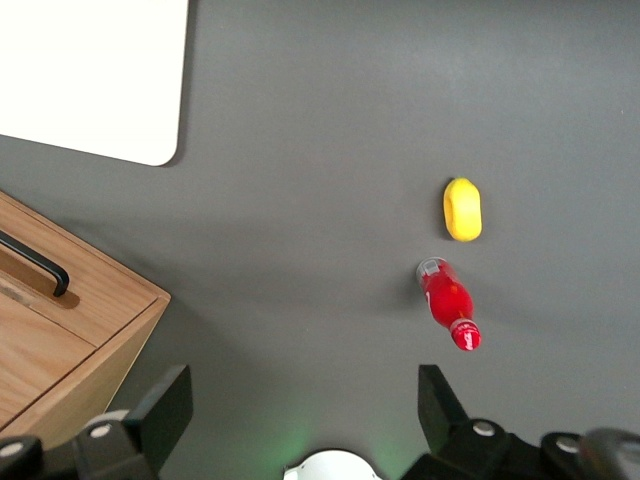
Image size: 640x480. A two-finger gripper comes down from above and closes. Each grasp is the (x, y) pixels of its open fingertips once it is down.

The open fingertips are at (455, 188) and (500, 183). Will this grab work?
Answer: No

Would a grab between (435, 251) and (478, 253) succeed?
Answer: No

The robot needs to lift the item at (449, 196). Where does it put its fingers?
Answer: [[437, 211], [481, 206]]

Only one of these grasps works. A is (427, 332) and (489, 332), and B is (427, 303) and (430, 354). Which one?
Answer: A

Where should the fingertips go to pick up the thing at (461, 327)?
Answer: [[439, 335], [481, 314]]

